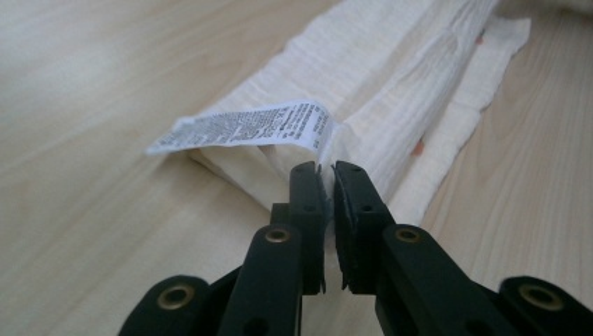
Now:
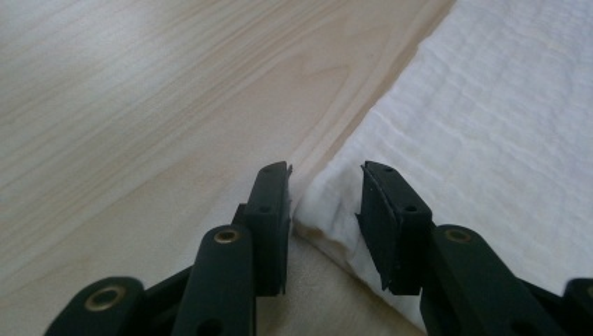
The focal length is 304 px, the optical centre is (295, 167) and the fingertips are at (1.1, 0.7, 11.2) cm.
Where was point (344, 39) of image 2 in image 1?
[241, 44]
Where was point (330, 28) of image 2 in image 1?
[232, 37]
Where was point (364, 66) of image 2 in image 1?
[252, 62]
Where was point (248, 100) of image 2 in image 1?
[161, 84]
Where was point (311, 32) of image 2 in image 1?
[216, 40]
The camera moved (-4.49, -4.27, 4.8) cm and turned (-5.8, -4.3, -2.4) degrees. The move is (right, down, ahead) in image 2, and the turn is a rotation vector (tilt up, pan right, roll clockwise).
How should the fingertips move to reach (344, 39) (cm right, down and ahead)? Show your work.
Same point in image 1: (241, 44)
Lens distortion: small
With the camera's turn undone = (241, 44) rotated by (5.8, 4.3, 2.4) degrees = (268, 6)
Parallax in x = 268 − 344 = -76 px
Pixels from centre = 268 − 295 = -27 px
Depth = (focal length × move right − pixels from centre × move ahead) / parallax = (304 × (-4.49) − (-27) × 4.8) / (-76) = (-1364.96 − (-129.6)) / (-76) = -1235.36 / (-76) = 16.3 cm
Right of the camera = (x − centre x) × depth / focal length = (344 − 295) × 16.3 / 304 = 2.6 cm
Down from the camera = (y − centre y) × depth / focal length = (39 − 167) × 16.3 / 304 = -6.9 cm
From the fingertips = (right, down, depth) − fingertips = (2.6, -6.9, 16.3) − (1.1, 0.7, 11.2) = (1.5, -7.6, 5.1) cm
Is that point where the fingertips would close? no
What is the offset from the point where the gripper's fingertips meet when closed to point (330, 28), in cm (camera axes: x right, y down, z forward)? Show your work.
Same point in image 1: (232, 37)
Lens distortion: small
With the camera's turn undone = (232, 37) rotated by (5.8, 4.3, 2.4) degrees = (259, -1)
Parallax in x = 259 − 330 = -71 px
Pixels from centre = 259 − 295 = -36 px
Depth = (focal length × move right − pixels from centre × move ahead) / parallax = (304 × (-4.49) − (-36) × 4.8) / (-71) = (-1364.96 − (-172.8)) / (-71) = -1192.16 / (-71) = 16.8 cm
Right of the camera = (x − centre x) × depth / focal length = (330 − 295) × 16.8 / 304 = 1.9 cm
Down from the camera = (y − centre y) × depth / focal length = (28 − 167) × 16.8 / 304 = -7.7 cm
From the fingertips = (right, down, depth) − fingertips = (1.9, -7.7, 16.8) − (1.1, 0.7, 11.2) = (0.8, -8.4, 5.6) cm
Is that point where the fingertips would close? no
